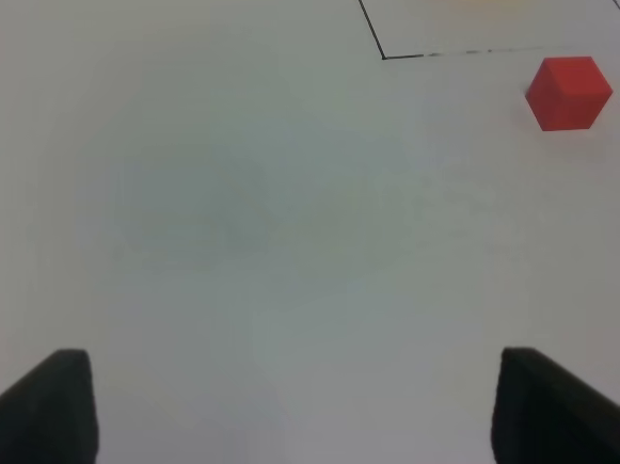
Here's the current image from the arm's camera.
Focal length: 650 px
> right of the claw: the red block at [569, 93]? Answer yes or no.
yes
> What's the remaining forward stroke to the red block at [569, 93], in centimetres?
36.5 cm
